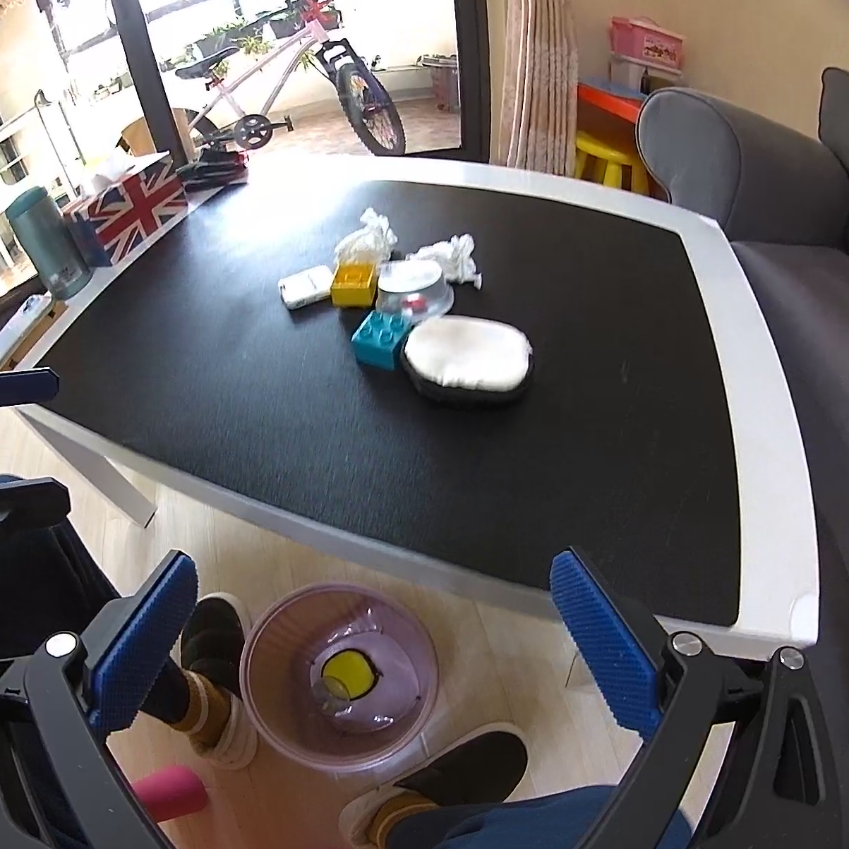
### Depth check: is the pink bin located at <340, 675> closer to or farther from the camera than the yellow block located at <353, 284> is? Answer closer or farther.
farther

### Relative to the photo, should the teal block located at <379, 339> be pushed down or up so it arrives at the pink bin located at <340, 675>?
down

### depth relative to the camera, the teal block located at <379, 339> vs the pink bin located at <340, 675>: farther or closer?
closer

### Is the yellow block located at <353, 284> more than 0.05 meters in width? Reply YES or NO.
NO

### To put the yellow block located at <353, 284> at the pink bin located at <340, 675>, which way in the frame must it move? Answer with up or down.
down

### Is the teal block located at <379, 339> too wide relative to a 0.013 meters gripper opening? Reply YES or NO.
YES

